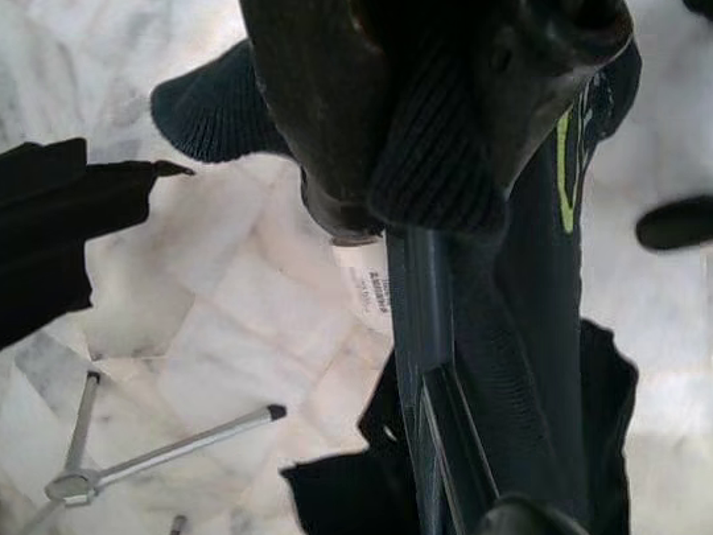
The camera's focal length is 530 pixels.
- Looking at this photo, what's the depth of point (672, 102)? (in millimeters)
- Estimated at 675 millimeters.
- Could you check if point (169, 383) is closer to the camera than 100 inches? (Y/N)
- Y
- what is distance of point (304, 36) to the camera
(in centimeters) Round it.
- Close to 7 centimeters.
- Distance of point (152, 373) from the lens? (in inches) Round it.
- Somewhere near 43 inches.
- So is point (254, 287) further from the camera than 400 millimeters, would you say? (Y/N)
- Y
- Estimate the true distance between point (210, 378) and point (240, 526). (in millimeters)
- They're about 357 millimeters apart.
